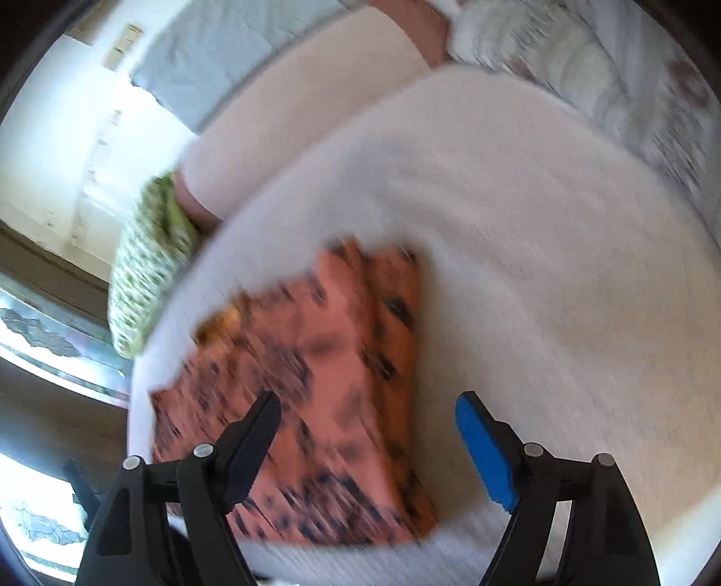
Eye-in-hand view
<question>I need to know: is the spot at pixel (501, 380) over 0.22 m from the camera? Answer yes or no.</question>
<answer>No</answer>
<question>I need to know: is the spot at pixel (482, 517) over 0.3 m from the camera? Answer yes or no.</question>
<answer>No</answer>
<question>I need to know: is the spot at pixel (318, 133) over 0.2 m from the camera? Answer yes or no.</question>
<answer>Yes</answer>
<question>I need to know: is the spot at pixel (131, 258) over 0.3 m from the camera? Answer yes or no.</question>
<answer>Yes</answer>
<question>I need to know: is the spot at pixel (473, 166) over 0.1 m from the camera? Answer yes or no.</question>
<answer>Yes</answer>
